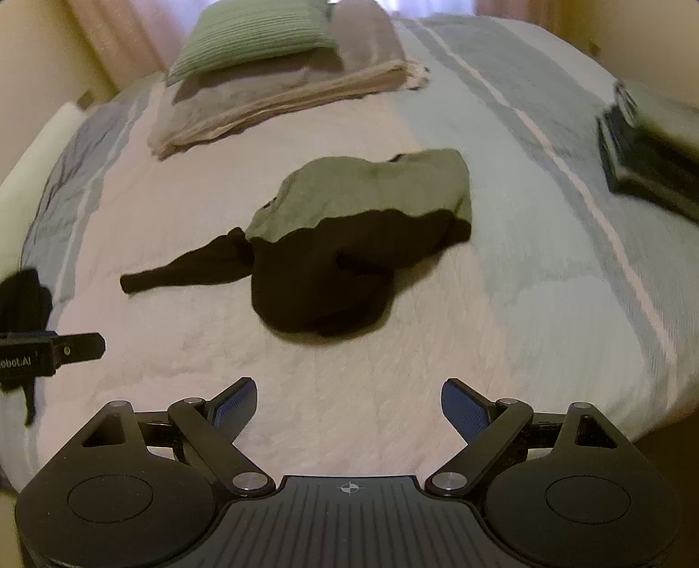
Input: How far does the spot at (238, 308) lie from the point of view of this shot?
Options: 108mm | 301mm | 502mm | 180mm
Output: 502mm
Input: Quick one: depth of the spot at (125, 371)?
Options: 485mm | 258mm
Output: 485mm
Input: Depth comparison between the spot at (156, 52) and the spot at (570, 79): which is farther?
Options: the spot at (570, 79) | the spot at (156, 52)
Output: the spot at (156, 52)
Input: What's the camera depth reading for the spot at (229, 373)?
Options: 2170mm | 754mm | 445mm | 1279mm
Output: 445mm
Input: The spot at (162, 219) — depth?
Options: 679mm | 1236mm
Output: 679mm
